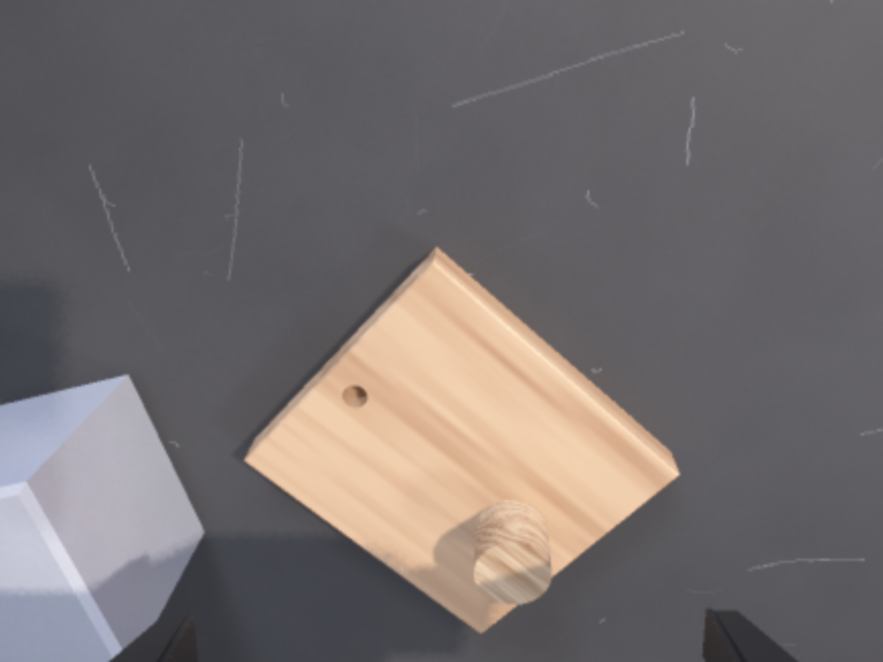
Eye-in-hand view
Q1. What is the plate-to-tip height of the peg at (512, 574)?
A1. 0.6 in

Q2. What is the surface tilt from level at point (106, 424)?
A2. 90°

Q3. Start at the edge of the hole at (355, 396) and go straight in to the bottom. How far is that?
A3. 0.2 in

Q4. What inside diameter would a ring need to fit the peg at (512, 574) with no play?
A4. 0.6 in

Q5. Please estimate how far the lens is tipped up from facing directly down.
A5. 24°

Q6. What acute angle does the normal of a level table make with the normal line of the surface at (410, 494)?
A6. 0°

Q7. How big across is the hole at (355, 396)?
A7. 0.2 in

